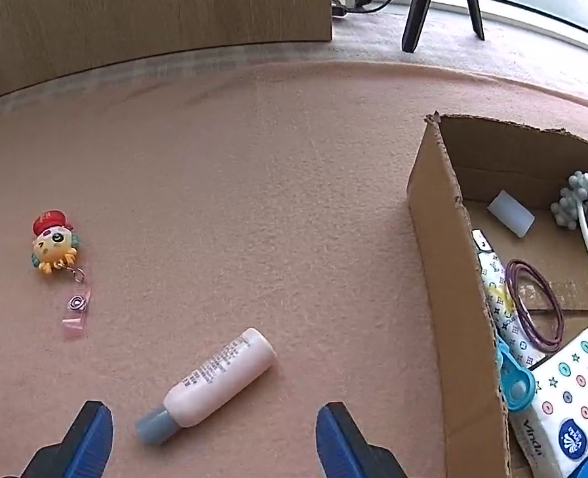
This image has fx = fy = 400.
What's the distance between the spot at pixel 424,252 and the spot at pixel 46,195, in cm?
25.0
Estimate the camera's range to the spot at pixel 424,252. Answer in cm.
21.8
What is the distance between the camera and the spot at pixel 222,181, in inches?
10.0
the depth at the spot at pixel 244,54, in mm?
355
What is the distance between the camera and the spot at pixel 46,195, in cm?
24.7
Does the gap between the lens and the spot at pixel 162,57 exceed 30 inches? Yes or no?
no
